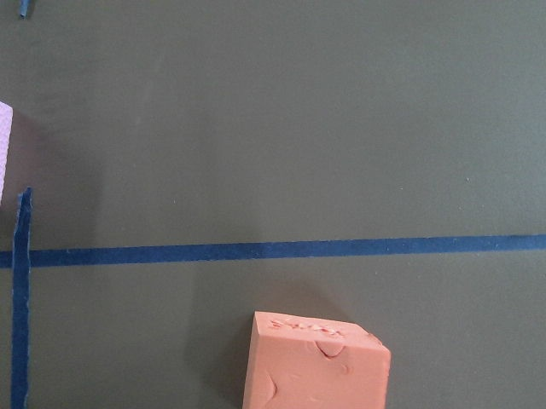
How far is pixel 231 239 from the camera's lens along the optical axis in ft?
0.770

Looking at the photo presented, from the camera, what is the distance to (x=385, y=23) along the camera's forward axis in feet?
0.840

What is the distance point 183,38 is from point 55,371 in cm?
20.8

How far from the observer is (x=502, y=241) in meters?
0.250

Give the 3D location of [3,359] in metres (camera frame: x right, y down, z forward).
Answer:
(-0.150, 0.085, 0.219)

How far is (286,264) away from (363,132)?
0.095 m

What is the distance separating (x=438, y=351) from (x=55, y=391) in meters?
0.223

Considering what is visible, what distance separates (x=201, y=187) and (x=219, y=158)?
0.021 meters

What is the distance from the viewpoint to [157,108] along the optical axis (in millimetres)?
238

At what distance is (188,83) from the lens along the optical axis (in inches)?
9.49

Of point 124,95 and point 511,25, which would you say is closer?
point 124,95

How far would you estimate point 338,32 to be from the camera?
253 millimetres

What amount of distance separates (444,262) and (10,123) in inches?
10.73

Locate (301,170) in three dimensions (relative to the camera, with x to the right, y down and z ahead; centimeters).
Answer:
(1.7, -2.2, 24.3)

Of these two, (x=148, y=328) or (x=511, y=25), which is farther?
(x=511, y=25)

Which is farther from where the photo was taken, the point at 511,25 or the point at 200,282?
the point at 511,25

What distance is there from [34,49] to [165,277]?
0.514 feet

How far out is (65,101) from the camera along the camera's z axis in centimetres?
23.4

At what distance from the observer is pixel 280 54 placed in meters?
0.248

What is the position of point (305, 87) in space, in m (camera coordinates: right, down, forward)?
(0.020, -0.075, 0.248)

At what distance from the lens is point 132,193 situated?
23.1 cm
